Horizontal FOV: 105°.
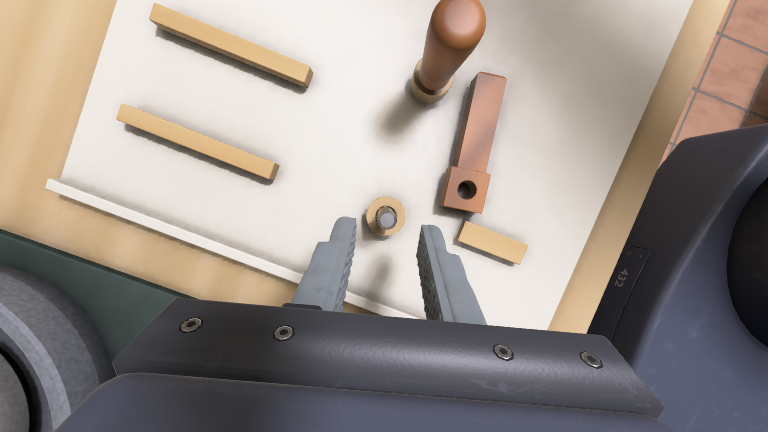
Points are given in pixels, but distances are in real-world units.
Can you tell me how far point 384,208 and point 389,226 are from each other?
0.03 m

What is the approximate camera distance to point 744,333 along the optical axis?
0.770ft

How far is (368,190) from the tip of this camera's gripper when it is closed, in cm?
6.5

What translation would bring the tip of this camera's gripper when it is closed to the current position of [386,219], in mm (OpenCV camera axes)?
(0, -9, 13)

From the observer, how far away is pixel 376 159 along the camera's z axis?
218 mm

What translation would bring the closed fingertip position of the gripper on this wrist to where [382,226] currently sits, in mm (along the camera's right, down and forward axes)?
(-3, -5, 14)

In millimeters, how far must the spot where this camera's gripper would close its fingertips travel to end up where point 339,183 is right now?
74

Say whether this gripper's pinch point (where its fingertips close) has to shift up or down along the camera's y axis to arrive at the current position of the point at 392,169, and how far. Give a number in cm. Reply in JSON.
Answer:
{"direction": "up", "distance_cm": 4.6}

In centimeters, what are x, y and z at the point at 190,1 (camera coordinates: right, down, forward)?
(-13.5, -15.0, 20.7)

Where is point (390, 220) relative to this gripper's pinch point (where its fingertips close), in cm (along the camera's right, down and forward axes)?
(0.2, -0.9, 1.3)

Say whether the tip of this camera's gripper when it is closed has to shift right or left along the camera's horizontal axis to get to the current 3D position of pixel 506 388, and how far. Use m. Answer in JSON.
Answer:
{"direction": "right", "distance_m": 0.023}

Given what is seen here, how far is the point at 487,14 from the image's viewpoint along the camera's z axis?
8.32 inches

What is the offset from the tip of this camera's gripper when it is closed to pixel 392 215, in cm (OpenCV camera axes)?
(0.3, -1.2, 1.3)

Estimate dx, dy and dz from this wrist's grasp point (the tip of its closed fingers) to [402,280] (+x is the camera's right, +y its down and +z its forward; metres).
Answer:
(0.012, 0.037, 0.061)

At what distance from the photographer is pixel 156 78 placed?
211 mm

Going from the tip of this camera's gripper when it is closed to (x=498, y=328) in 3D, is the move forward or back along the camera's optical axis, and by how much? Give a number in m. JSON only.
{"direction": "back", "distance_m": 0.088}

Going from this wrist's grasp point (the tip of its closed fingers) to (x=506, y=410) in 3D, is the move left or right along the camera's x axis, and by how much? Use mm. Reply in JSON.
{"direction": "right", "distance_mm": 21}

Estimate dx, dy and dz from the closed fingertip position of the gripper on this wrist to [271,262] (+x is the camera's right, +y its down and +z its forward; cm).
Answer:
(-8.3, 2.2, 5.2)
